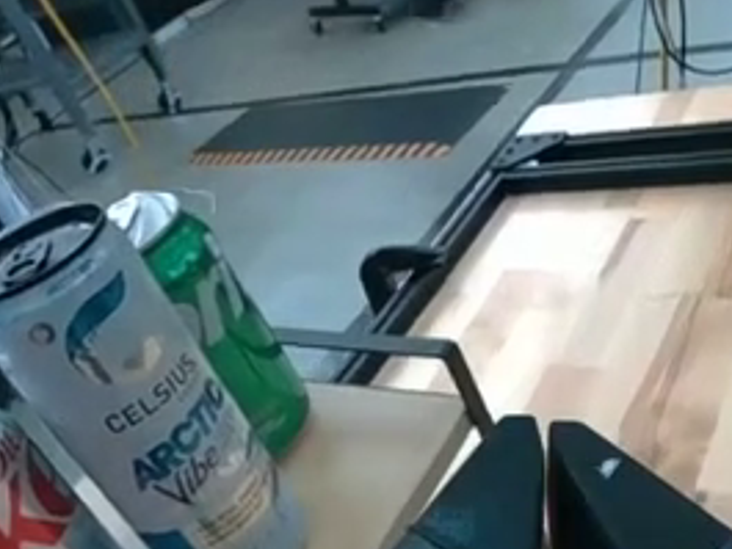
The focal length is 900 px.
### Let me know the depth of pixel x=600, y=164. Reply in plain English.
Seen from the camera, pixel x=600, y=164 lies at a depth of 31.3 in.

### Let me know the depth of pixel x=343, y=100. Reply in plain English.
Seen from the camera, pixel x=343, y=100 lies at a depth of 146.8 in.

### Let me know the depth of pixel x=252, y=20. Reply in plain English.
Seen from the camera, pixel x=252, y=20 lies at a depth of 207.7 in.

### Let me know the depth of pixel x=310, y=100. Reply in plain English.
Seen from the camera, pixel x=310, y=100 lies at a depth of 152.6 in.

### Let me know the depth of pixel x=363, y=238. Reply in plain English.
Seen from the camera, pixel x=363, y=238 lies at a depth of 105.6 in.

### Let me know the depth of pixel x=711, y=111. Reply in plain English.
Seen from the camera, pixel x=711, y=111 lies at a depth of 31.8 in.

